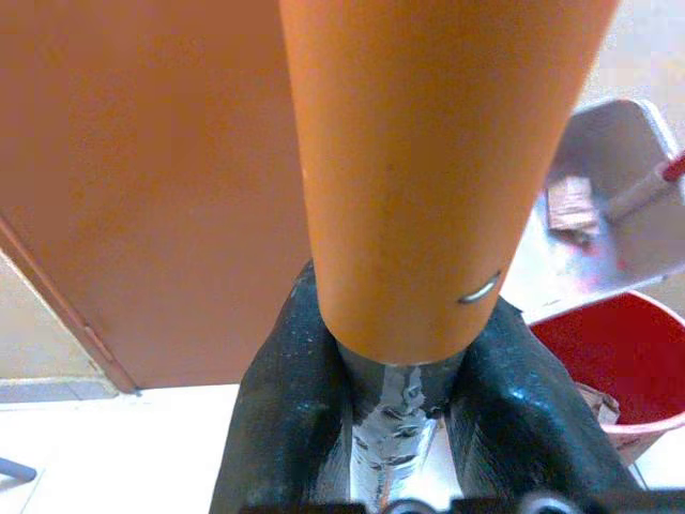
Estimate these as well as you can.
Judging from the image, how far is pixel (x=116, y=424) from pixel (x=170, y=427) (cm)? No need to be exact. That's roughly 13 centimetres.
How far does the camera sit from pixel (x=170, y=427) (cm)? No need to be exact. Looks like 92 centimetres.
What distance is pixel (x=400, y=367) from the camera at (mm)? Close to 63 millimetres.
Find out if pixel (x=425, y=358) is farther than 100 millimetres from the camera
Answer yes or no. no
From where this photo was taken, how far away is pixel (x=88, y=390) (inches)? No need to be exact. It's roughly 38 inches from the lens.
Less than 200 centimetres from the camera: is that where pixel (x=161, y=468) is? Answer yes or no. yes
